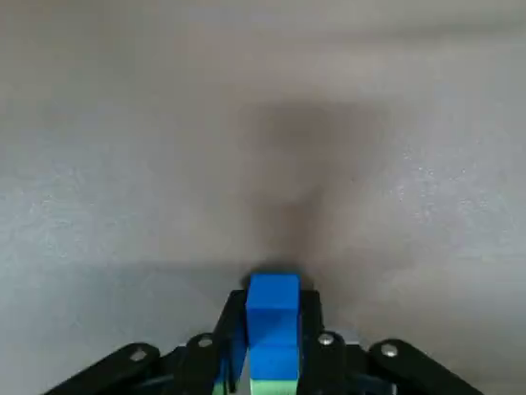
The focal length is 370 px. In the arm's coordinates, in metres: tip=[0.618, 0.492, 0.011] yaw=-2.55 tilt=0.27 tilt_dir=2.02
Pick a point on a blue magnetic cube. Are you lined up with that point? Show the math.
Blue magnetic cube: at (273, 296)
Spot straight below the gripper: (277, 306)
Error right in the picture ≈ 0.000 m
Error up in the picture ≈ 0.017 m
Picture right, in the arm's axes = (cos(yaw), sin(yaw)) = (cos(-2.55), sin(-2.55)) = (-0.830, -0.558)
Picture up, in the arm's axes = (-sin(yaw), cos(yaw)) = (0.558, -0.830)
Move = error right × picture right + error up × picture up = 0.000 × (-0.830, -0.558) + 0.017 × (0.558, -0.830) = (0.009, -0.014) m
New position = tip + move = (0.618, 0.492) + (0.009, -0.014) = (0.627, 0.478) m
Distance to move = √(0.009² + (-0.014)²) = 0.017 m
Lined up (within 0.02 m)? 0.017 < 0.02, so yes
